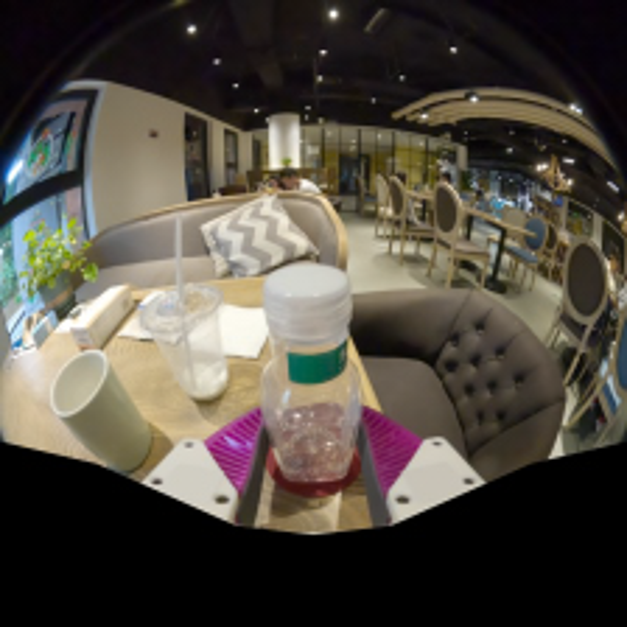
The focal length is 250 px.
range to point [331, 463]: 14 cm.
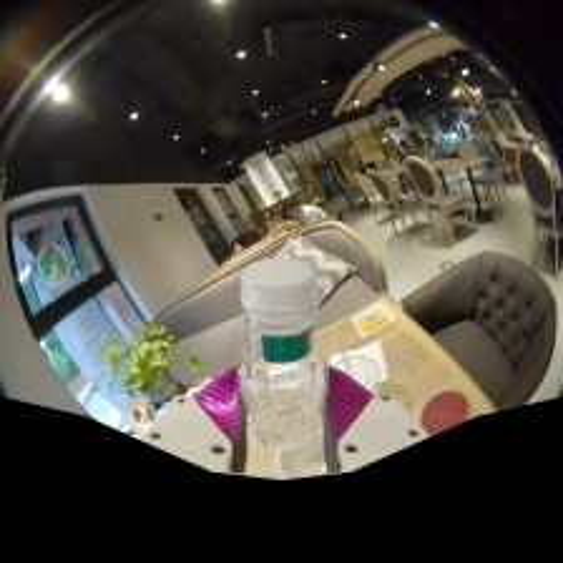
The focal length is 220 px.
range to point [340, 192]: 573 cm.
